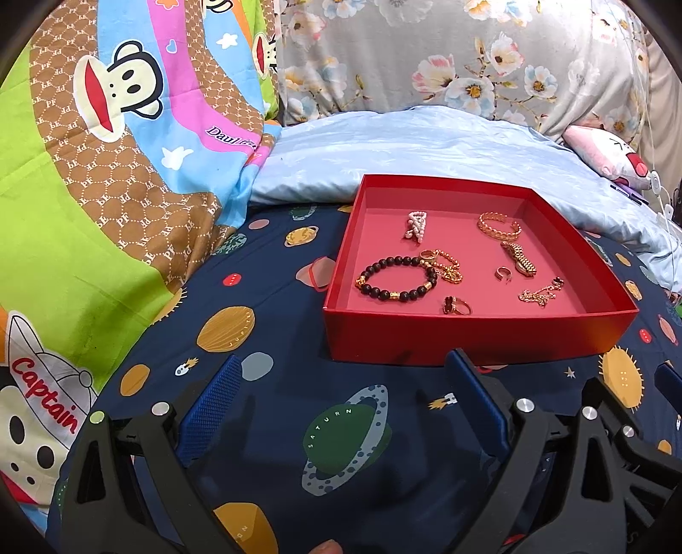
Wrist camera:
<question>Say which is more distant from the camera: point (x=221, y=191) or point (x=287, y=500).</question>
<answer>point (x=221, y=191)</answer>
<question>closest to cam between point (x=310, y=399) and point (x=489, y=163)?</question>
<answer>point (x=310, y=399)</answer>
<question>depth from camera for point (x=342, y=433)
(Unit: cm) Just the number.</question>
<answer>12.6</answer>
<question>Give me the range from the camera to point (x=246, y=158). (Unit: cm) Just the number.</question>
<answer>38.2</answer>
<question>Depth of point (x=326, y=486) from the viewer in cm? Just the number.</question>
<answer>10.2</answer>
